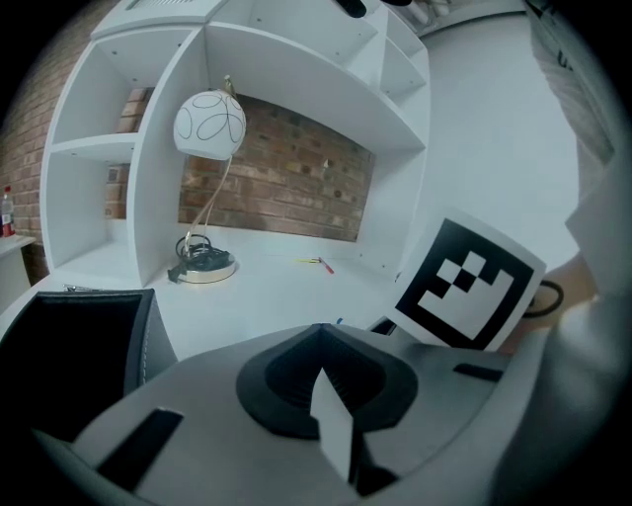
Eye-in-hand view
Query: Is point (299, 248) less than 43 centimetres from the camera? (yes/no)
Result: no
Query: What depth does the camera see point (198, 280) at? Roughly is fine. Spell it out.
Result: twenty-four centimetres
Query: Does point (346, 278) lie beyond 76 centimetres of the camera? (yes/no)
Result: no
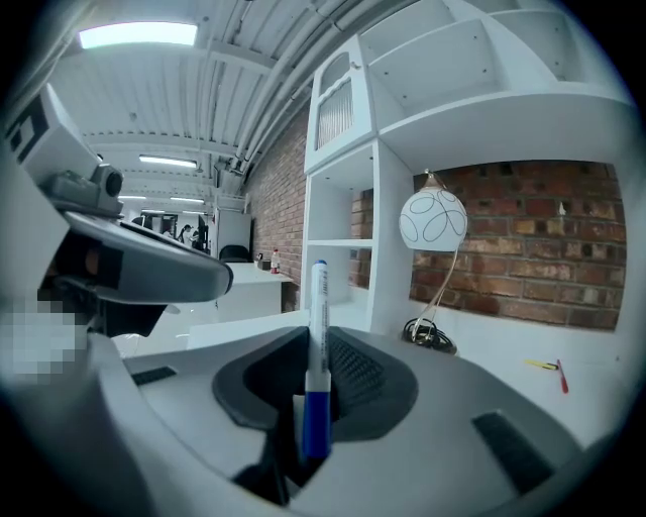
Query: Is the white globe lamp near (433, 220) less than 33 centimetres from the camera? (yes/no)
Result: yes
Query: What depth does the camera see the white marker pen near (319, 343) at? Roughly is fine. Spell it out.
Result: eleven centimetres
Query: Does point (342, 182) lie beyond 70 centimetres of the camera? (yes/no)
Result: no
